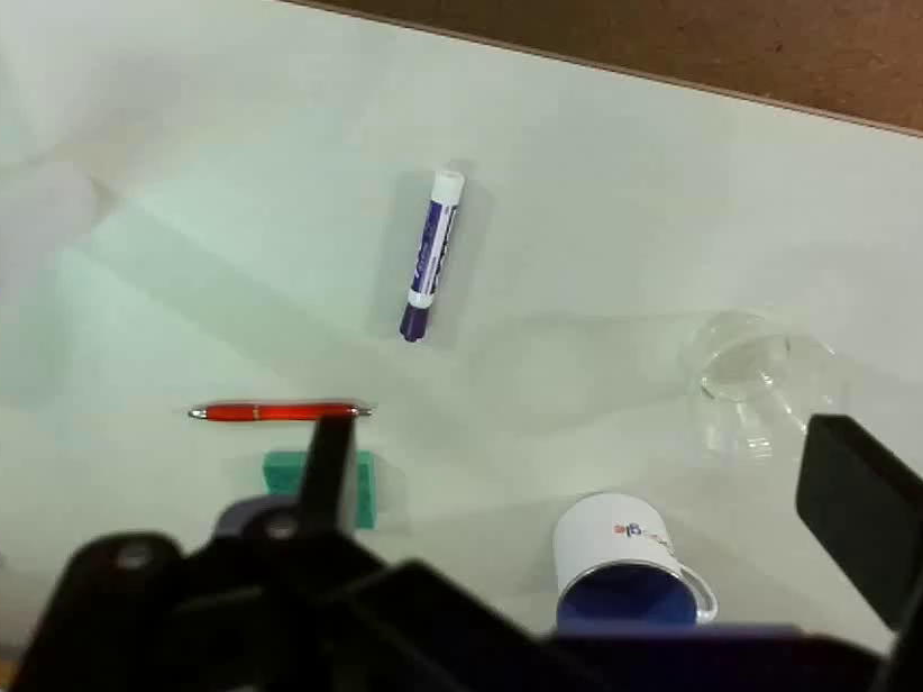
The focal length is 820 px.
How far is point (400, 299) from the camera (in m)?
0.568
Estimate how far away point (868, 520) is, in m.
0.135
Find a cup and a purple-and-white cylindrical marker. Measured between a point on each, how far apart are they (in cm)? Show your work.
Cup: pixel (626, 582), depth ≈ 58.3 cm
Purple-and-white cylindrical marker: pixel (446, 191), depth ≈ 51.5 cm
Offset in the image plane ≈ 29.3 cm
Depth offset = 58.3 - 51.5 = 6.8 cm
Total distance = √(offset in the image plane² + depth offset²) = √(29.3² + 6.8²) = 30.1 cm
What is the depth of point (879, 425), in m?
0.601
